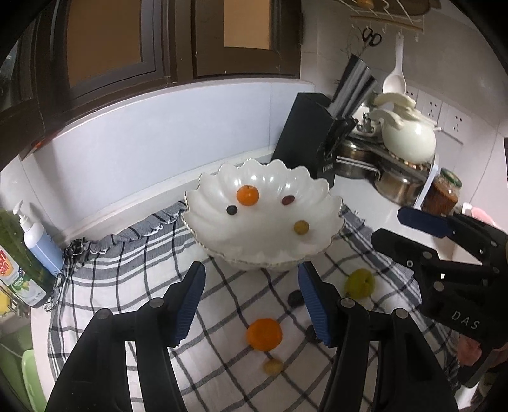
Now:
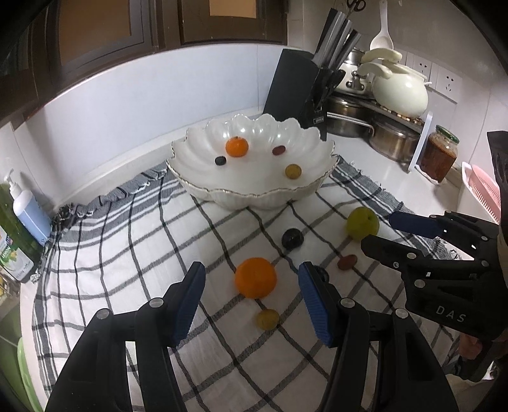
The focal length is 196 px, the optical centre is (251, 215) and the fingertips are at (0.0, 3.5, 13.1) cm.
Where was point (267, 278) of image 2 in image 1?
[274, 336]
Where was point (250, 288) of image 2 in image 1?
[259, 344]
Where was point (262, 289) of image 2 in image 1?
[269, 345]
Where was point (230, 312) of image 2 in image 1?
[242, 359]
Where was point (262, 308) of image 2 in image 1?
[268, 357]
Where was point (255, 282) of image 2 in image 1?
[264, 339]
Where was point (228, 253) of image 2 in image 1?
[240, 309]
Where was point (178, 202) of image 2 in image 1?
[192, 253]
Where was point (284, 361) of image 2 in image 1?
[284, 398]
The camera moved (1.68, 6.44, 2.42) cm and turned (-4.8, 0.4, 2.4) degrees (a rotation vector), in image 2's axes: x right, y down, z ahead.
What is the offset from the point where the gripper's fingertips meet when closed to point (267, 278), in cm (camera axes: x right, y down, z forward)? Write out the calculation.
In image 1: (274, 336)
Lens distortion: too large to triangulate
Depth ≈ 18.9 cm
Right of the camera ≈ 1.6 cm
Down from the camera ≈ 6.3 cm
Offset = (right, down, depth) - fingertips = (1.6, 6.3, 18.9) - (0.0, 3.5, 13.1) = (1.6, 2.8, 5.8) cm
Between the fingers? no
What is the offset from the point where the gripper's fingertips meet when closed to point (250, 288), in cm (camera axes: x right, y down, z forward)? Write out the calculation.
In image 1: (259, 344)
Lens distortion: too large to triangulate
Depth ≈ 18.4 cm
Right of the camera ≈ -0.2 cm
Down from the camera ≈ 7.2 cm
Offset = (right, down, depth) - fingertips = (-0.2, 7.2, 18.4) - (0.0, 3.5, 13.1) = (-0.2, 3.7, 5.3) cm
Between the fingers? no
